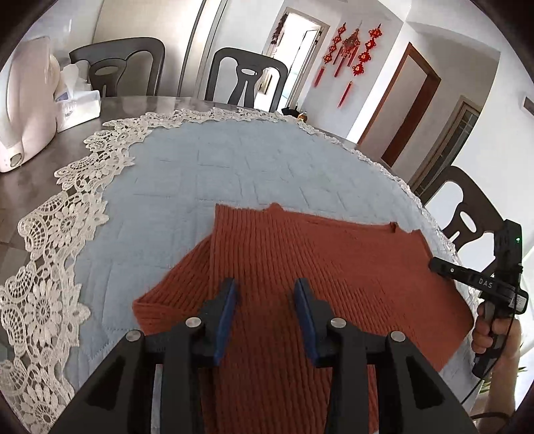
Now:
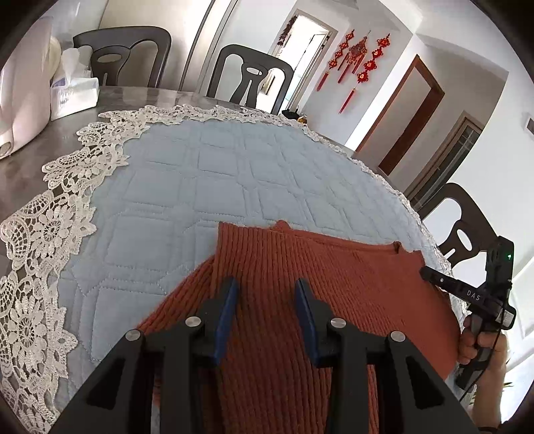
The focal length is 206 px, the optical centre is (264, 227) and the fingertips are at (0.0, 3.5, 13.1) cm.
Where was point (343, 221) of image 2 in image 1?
[337, 204]
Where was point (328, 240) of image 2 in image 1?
[321, 220]
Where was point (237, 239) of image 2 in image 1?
[232, 221]
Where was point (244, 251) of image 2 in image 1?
[240, 234]
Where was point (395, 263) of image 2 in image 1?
[393, 242]
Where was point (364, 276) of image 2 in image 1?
[360, 256]
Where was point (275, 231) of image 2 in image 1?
[268, 212]
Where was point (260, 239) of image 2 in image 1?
[254, 220]
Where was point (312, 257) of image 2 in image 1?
[305, 235]
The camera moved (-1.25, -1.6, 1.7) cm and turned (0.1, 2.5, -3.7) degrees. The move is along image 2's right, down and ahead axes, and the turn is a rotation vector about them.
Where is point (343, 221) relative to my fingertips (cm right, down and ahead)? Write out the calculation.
Match in image 1: (337, 204)
Lens distortion: small
Corrected for the turn = (337, 204) rotated by (-0.1, -2.5, 3.7) degrees = (328, 209)
Parallax in x = 328 - 343 = -15 px
Pixels from centre = 328 - 264 = 64 px
Depth = (focal length * move right - pixels from centre * move ahead) / parallax = (206 * (-1.25) - 64 * 1.7) / (-15) = (-257.5 - 108.8) / (-15) = -366.3 / (-15) = 24.4 cm
Right of the camera: about 9.9 cm
Down from the camera: about -0.8 cm
Offset = (right, down, depth) - fingertips = (9.9, -0.8, 24.4) - (0.0, 3.5, 13.1) = (9.9, -4.3, 11.3) cm
Would closing now pinch that exact spot? no
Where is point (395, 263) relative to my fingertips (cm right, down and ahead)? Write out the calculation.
Match in image 1: (393, 242)
Lens distortion: too large to triangulate
Depth: about 21.5 cm
Right of the camera: about 16.4 cm
Down from the camera: about 4.4 cm
Offset = (right, down, depth) - fingertips = (16.4, 4.4, 21.5) - (0.0, 3.5, 13.1) = (16.4, 0.9, 8.4) cm
Would closing now pinch that exact spot? no
